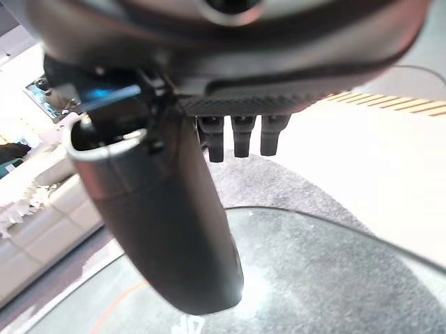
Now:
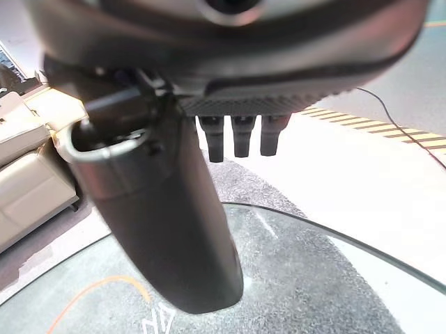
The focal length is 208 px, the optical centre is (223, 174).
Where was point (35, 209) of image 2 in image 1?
[94, 213]
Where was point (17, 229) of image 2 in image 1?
[80, 232]
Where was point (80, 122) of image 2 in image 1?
on the gripper
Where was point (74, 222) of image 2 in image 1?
hidden
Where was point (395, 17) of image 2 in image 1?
on the gripper
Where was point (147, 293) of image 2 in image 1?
hidden
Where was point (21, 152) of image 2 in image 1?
hidden
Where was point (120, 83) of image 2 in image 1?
on the gripper
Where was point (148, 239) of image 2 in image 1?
on the gripper
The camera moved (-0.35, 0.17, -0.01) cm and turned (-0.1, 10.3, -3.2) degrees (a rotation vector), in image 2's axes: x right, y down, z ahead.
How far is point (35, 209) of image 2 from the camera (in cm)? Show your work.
Same point in image 1: (94, 213)
Lens distortion: small
With the camera's turn undone = (94, 213) rotated by (0.1, -10.3, 3.2) degrees = (33, 209)
Shift in x = 33 - 35 = -2 px, too small to triangulate
Depth ~ 97.1 cm
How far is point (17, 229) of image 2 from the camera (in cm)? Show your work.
Same point in image 1: (80, 232)
Lens distortion: small
With the camera's turn undone = (80, 232) rotated by (0.1, -10.3, 3.2) degrees = (13, 230)
Shift in x = 13 - 17 = -4 px, too small to triangulate
Depth ~ 94.0 cm
